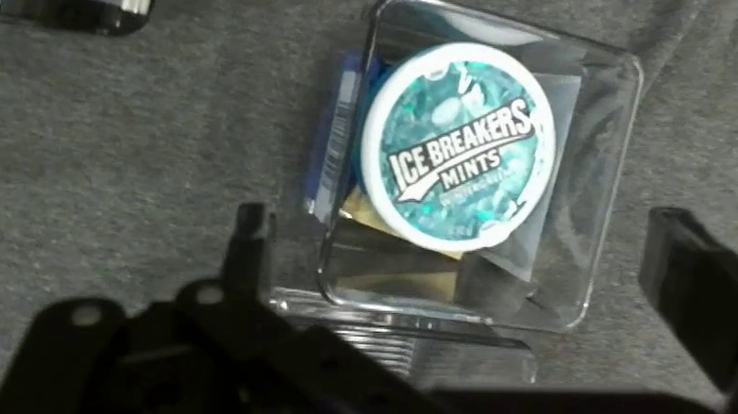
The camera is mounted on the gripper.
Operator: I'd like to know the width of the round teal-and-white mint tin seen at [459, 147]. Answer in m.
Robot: 0.070 metres
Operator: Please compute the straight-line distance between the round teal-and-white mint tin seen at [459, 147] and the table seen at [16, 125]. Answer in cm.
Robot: 16.3 centimetres
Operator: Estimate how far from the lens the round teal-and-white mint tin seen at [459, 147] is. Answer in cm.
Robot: 23.5 centimetres
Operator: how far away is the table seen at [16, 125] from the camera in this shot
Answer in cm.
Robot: 25.9 centimetres
